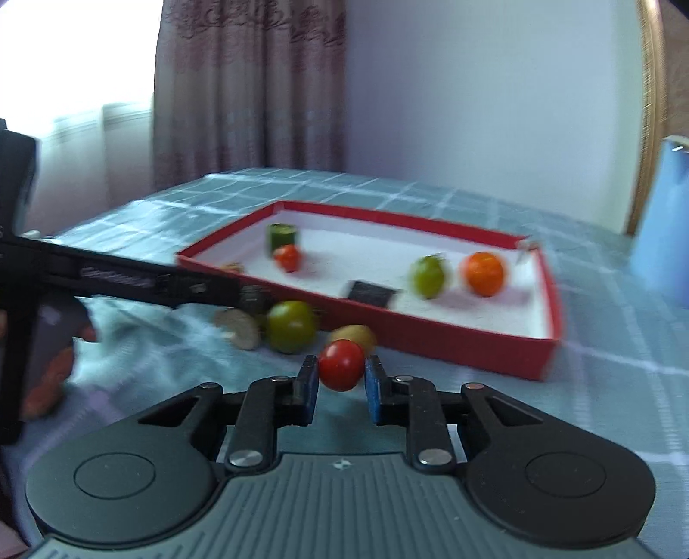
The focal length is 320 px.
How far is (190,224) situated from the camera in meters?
0.435

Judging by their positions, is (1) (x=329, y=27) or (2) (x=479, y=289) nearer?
(2) (x=479, y=289)

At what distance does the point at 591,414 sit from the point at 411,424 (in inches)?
6.84

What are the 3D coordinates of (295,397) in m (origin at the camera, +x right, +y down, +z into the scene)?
(-0.013, 0.033, 0.091)

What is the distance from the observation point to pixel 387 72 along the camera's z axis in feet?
3.653

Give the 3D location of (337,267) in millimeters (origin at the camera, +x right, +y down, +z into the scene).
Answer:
(-3, -19, 315)

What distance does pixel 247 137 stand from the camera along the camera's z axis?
1.010 m

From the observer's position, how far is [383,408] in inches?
3.57

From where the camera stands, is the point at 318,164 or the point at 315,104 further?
the point at 318,164

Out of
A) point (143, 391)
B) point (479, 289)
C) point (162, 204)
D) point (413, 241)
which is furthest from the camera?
point (162, 204)

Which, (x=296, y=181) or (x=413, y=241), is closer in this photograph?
(x=413, y=241)

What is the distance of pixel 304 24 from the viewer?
101.5 cm

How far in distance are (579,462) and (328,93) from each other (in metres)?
1.526

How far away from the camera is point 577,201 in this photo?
2.759ft

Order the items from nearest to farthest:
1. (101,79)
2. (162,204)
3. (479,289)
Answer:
(479,289) → (162,204) → (101,79)

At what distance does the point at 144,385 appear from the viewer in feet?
0.556

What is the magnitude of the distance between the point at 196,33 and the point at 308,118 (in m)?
0.620

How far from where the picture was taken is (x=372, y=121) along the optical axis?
4.158 feet

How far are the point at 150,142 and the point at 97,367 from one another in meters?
0.954

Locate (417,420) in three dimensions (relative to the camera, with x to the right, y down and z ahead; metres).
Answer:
(0.018, 0.032, 0.071)

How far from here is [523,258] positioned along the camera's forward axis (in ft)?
1.047

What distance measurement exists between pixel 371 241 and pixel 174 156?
2.858 ft

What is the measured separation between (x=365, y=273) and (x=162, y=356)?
0.632 ft
